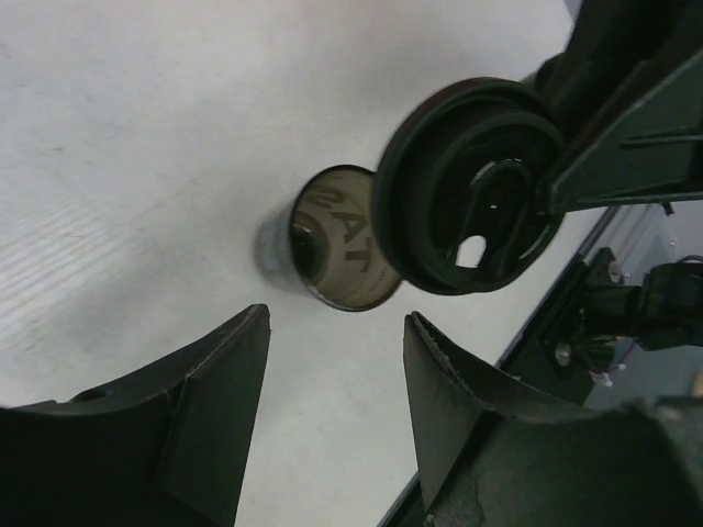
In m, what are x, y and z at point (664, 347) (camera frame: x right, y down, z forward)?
(0.326, 0.082, 0.442)

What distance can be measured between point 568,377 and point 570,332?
0.055 meters

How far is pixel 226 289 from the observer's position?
1.022 feet

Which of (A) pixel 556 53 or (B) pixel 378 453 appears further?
(A) pixel 556 53

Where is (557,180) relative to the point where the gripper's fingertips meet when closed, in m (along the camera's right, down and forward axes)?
(0.081, -0.049, 0.006)

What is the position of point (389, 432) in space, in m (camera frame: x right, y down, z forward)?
(0.036, 0.145, 0.382)

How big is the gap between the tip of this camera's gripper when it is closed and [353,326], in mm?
221

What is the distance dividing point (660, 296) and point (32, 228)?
549 millimetres

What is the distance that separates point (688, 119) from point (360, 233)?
199 mm

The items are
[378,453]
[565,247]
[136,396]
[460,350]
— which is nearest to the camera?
[136,396]

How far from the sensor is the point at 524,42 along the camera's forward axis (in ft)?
1.695

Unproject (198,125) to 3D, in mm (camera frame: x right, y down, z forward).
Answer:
(-108, -102, 307)

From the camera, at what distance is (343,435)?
0.357 m

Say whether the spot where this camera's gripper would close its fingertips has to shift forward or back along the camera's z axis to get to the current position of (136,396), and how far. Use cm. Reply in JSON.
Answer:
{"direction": "back", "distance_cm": 7.7}

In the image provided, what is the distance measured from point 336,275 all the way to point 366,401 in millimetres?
116

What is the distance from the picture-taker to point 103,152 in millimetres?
274

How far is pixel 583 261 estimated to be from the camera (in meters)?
0.554

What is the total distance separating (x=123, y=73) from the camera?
0.283 m

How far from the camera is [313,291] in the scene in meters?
0.247

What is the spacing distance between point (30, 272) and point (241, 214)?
0.442 ft

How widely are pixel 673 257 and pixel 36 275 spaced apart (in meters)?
0.869

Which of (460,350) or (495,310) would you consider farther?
(495,310)

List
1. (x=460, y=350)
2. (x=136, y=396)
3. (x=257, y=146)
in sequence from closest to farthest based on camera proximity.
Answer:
(x=136, y=396)
(x=460, y=350)
(x=257, y=146)

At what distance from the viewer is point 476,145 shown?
145 mm

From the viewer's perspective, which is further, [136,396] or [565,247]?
[565,247]

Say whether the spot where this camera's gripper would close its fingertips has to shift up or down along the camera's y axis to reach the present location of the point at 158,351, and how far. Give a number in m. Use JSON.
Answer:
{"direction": "down", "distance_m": 0.038}

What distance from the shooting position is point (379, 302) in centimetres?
26.5
